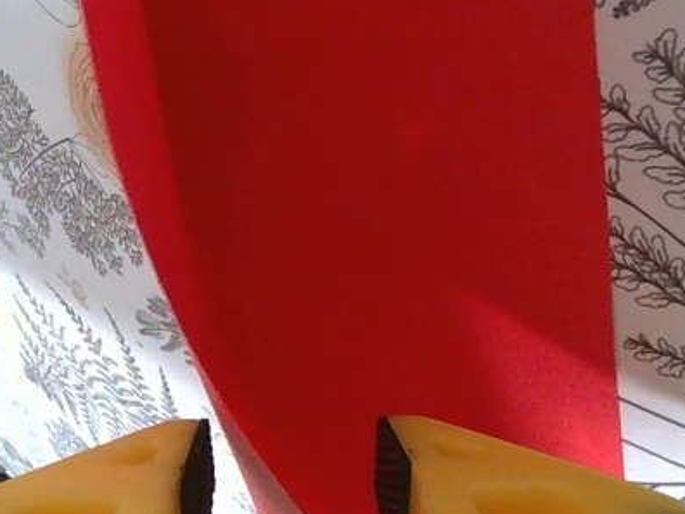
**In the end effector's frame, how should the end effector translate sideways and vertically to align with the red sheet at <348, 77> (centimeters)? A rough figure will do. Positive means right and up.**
1, 4

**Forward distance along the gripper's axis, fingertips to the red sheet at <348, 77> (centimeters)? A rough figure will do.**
3

